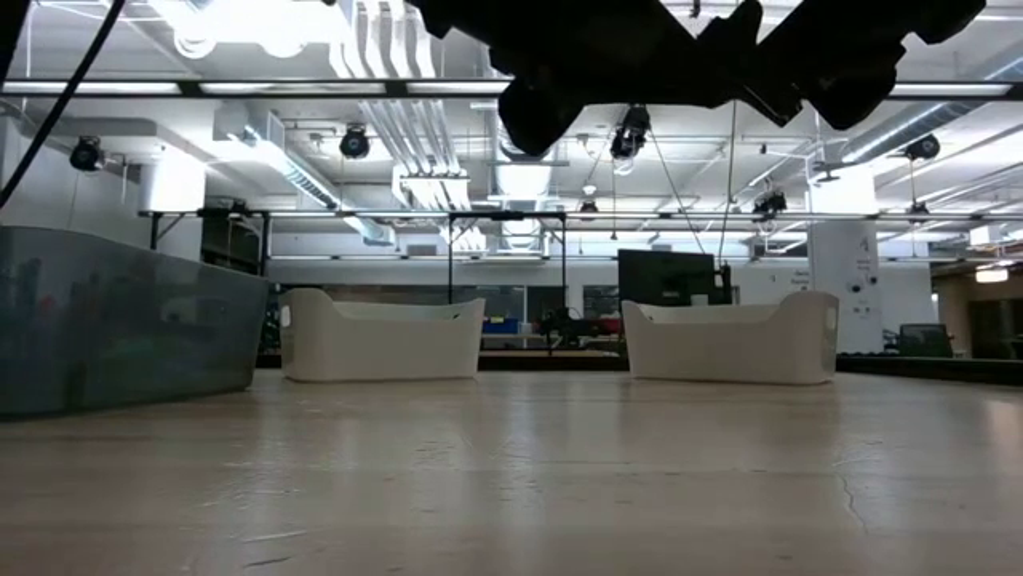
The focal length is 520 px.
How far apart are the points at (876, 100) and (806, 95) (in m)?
0.047
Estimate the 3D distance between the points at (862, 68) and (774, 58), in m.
0.051
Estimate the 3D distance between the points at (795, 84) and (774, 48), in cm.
11.6
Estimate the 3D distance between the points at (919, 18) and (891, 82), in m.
0.078
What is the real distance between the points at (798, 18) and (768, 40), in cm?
1.5
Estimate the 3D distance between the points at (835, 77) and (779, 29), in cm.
4.3
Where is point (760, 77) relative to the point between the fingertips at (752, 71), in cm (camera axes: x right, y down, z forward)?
0.4, 0.3, 0.0
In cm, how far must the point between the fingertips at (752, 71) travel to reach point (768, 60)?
0.9
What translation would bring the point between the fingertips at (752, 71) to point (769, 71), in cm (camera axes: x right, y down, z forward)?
0.5, 0.3, -0.7
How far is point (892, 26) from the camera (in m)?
0.230
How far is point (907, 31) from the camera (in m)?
0.235
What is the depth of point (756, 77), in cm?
25.3
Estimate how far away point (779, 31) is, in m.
0.245
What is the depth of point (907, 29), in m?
0.234
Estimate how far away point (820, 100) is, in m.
0.331
